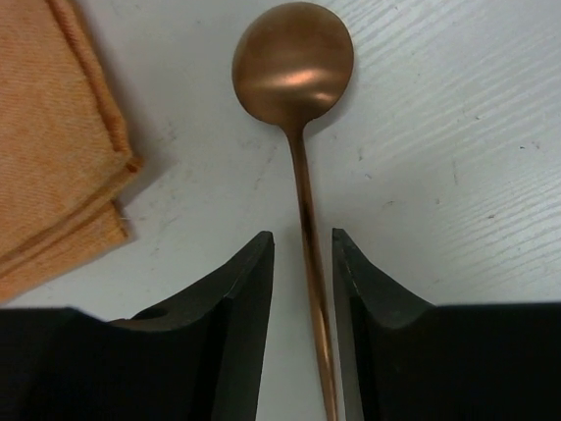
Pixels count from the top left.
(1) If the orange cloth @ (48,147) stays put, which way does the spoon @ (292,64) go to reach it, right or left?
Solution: Left.
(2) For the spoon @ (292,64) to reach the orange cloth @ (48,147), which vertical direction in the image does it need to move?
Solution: Down.
